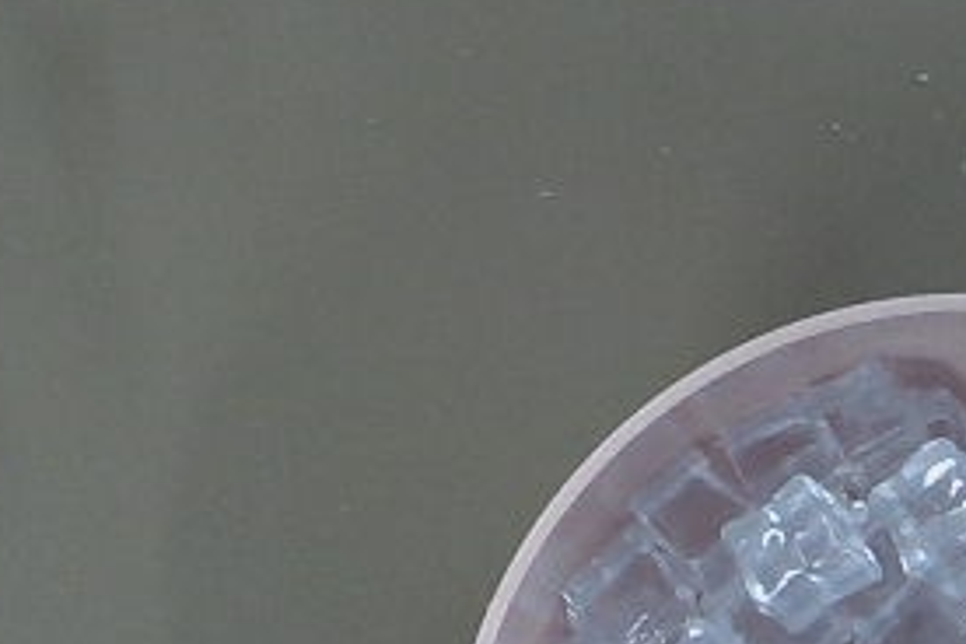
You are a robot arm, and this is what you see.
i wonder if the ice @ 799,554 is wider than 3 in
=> no
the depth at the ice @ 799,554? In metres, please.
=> 0.339
